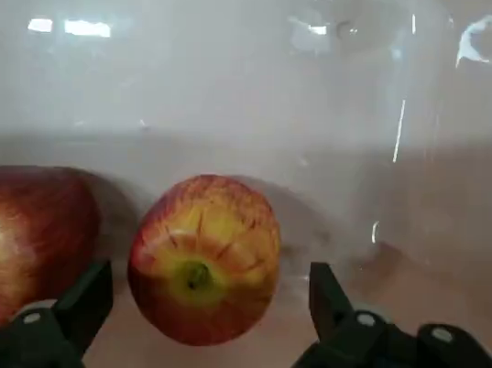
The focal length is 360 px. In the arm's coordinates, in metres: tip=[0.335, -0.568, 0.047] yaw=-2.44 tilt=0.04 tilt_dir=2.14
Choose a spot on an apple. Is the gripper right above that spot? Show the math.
Apple: at (204, 260)
Spot straight below the gripper: (212, 268)
Offset right in the picture ≈ -0.002 m
Offset up in the picture ≈ 0.012 m
Picture right, in the arm's axes = (cos(yaw), sin(yaw)) = (cos(-2.44), sin(-2.44)) = (-0.764, -0.645)
Picture up, in the arm's axes = (-sin(yaw), cos(yaw)) = (0.645, -0.764)
Move = offset right * picture right + offset up * picture up = -0.002 * (-0.764, -0.645) + 0.012 * (0.645, -0.764) = (0.009, -0.008) m
Target = tip + move = (0.335, -0.568) + (0.009, -0.008) = (0.344, -0.576) m
Distance to move = sqrt(0.009^2 + (-0.008)^2) = 0.012 m
Lined up (within 0.02 m)? 0.012 < 0.02, so yes
